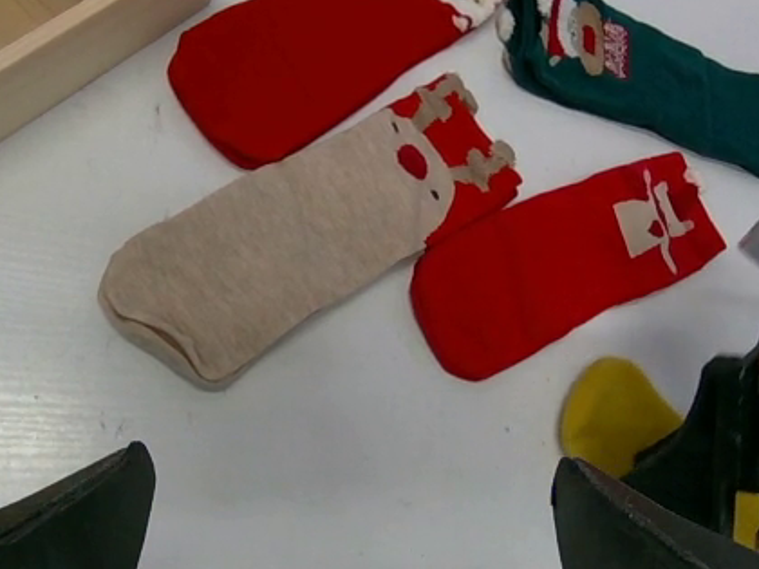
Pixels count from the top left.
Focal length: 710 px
Operator: Approaching the beige sock near x=212, y=282 to sweep it over to the dark green sock near x=590, y=56: come at it from the left or right, in camera terms?
Robot: left
Operator: Which half of the photo would a careless crop have to discard to lose the beige sock near x=212, y=282, right or left?
Robot: left
